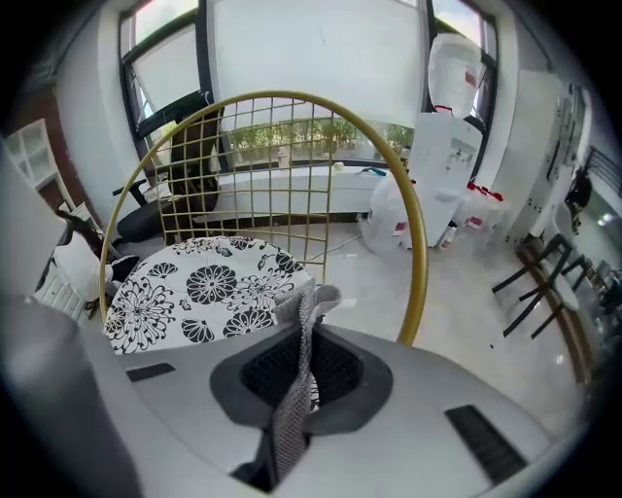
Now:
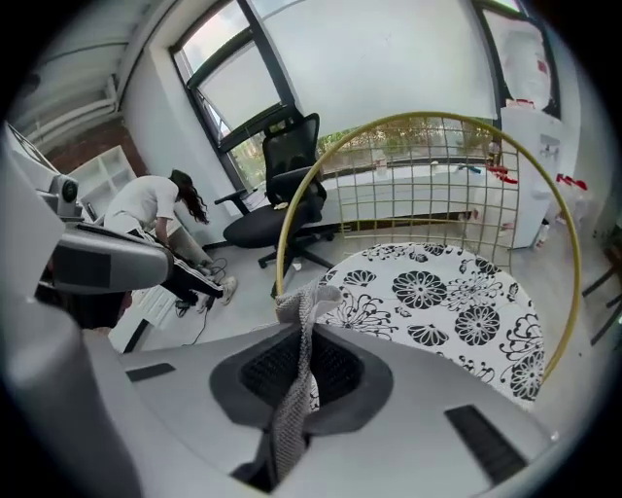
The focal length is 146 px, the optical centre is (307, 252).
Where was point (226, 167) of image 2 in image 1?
[141, 153]
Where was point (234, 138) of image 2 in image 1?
[152, 123]
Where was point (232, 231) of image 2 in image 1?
[126, 224]
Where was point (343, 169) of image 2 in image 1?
[251, 164]
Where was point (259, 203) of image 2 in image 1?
[157, 194]
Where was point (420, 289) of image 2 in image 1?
[209, 283]
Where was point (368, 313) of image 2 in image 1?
[155, 302]
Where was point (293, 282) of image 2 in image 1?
hidden
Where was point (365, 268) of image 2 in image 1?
[168, 261]
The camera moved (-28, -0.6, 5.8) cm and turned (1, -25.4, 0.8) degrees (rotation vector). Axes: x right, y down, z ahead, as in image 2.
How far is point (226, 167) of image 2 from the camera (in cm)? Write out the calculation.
Match in image 1: (141, 153)
Lens distortion: too large to triangulate
Depth by eye ≈ 136.1 cm
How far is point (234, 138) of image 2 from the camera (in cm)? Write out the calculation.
Match in image 1: (152, 123)
Lens distortion: too large to triangulate
Depth by eye ≈ 113.2 cm
